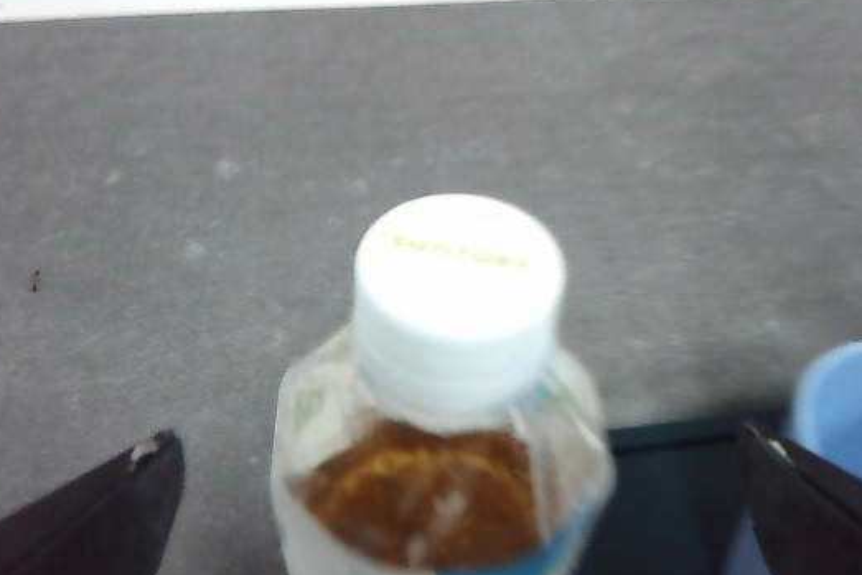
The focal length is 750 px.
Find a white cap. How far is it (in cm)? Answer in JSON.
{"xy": [459, 274], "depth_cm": 10.2}
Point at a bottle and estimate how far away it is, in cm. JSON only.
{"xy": [444, 473], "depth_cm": 11.6}
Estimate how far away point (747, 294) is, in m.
0.409
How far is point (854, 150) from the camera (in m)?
0.511
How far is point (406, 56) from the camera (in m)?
0.567
